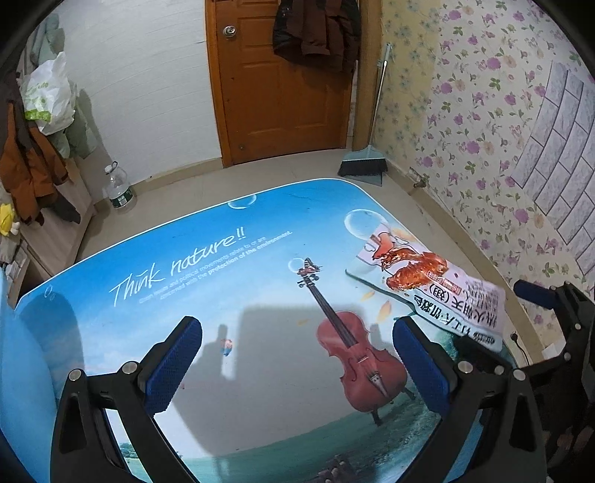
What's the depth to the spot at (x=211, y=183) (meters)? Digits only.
1.289
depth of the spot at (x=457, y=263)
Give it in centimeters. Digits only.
89.1
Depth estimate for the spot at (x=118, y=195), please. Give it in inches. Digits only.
41.4
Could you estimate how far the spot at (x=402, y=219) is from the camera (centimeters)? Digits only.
107.6
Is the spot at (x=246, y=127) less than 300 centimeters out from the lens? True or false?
true
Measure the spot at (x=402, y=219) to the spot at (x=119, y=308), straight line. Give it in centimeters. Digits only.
117.6
